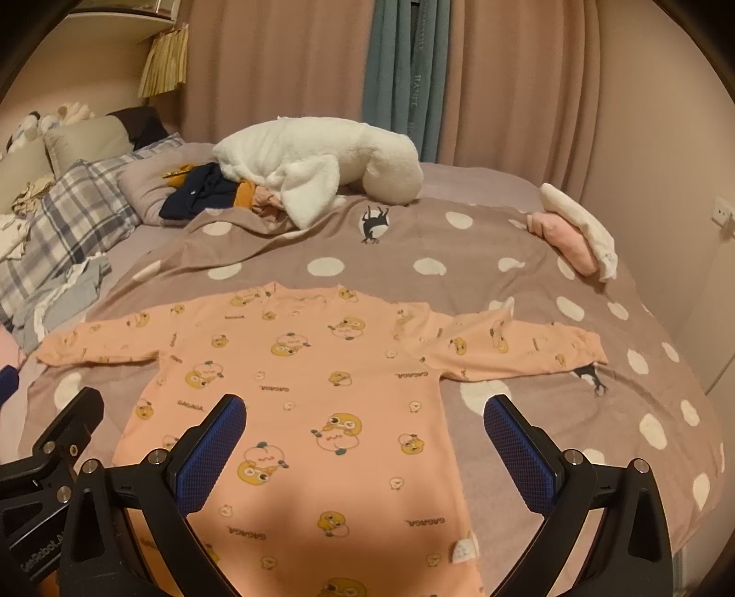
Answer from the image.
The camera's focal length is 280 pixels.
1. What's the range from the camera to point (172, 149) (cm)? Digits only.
72.3
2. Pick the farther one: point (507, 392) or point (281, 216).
point (281, 216)
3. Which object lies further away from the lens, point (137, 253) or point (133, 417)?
point (137, 253)
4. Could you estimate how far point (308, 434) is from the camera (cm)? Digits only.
25.2
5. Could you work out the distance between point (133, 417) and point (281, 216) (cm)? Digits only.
53.6
